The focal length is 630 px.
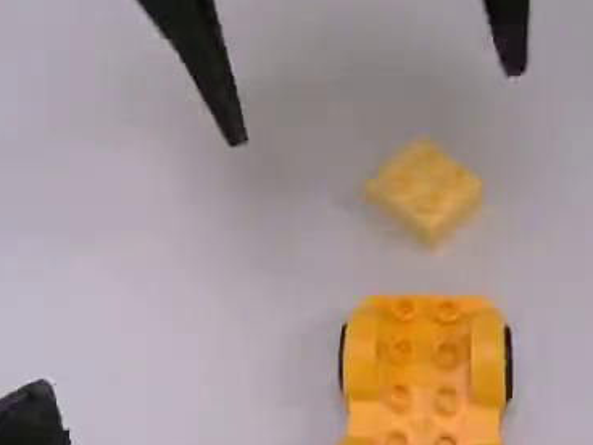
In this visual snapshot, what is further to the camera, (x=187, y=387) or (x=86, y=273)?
(x=86, y=273)

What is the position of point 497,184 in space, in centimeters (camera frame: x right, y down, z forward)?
(9.2, -1.7, 28.0)

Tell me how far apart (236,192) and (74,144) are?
0.10m

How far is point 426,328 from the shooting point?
227 mm

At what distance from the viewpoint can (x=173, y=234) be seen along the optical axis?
305 mm

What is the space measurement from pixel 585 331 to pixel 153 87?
262 millimetres

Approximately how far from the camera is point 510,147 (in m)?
0.29

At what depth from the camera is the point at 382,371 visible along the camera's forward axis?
222 mm

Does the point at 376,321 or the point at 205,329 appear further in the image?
the point at 205,329

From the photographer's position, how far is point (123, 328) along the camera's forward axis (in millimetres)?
283

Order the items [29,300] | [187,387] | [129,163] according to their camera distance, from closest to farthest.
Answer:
[187,387] < [29,300] < [129,163]

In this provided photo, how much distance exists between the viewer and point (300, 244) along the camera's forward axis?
28.6 cm

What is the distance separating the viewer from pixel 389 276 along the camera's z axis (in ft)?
0.88

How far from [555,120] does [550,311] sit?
102 mm

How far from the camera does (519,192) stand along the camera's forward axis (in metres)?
0.28

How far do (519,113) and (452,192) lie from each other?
68mm

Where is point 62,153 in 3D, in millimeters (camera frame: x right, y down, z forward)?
(-125, -37, 352)

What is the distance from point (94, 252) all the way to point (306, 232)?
102mm

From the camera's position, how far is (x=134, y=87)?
37.0 centimetres

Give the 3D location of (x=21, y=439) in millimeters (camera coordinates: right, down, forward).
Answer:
(-36, 29, 90)

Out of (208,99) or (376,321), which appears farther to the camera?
(376,321)

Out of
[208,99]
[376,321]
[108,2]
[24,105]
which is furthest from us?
[108,2]

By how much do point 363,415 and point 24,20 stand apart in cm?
35.8
